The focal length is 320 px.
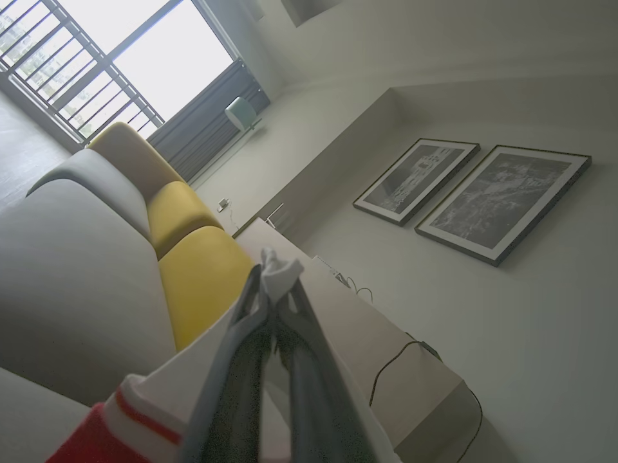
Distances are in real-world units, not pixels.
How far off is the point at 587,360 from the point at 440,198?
91.3 centimetres

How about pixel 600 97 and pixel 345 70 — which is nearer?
pixel 600 97

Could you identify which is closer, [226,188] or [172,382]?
[172,382]

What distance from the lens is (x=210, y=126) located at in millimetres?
3621

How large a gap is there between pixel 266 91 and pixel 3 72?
2.626 m

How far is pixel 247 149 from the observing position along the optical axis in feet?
10.350

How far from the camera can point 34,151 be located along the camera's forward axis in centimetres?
219.3

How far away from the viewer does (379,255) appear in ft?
5.368

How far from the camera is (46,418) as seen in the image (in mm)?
355

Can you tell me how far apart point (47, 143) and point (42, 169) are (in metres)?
0.808

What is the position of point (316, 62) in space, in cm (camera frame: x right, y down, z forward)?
(6.7, -162.3, 310.6)

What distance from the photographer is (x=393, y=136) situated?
7.743 feet

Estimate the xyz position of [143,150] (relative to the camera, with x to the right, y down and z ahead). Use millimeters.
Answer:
(-1395, -688, 2537)

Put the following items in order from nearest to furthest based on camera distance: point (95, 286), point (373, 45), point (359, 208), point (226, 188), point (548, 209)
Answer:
point (95, 286)
point (548, 209)
point (359, 208)
point (373, 45)
point (226, 188)

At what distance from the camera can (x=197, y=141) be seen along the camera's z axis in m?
3.596

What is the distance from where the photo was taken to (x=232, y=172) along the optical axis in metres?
2.949

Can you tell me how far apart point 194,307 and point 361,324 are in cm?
59.6

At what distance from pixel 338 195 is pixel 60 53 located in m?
3.127

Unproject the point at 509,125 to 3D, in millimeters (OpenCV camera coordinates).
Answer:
(1060, -565, 1802)

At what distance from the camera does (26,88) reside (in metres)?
2.734

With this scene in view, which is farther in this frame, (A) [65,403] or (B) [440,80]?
(B) [440,80]

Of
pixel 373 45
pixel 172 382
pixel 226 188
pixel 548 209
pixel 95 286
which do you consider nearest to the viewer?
pixel 172 382

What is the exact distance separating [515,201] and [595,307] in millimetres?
525
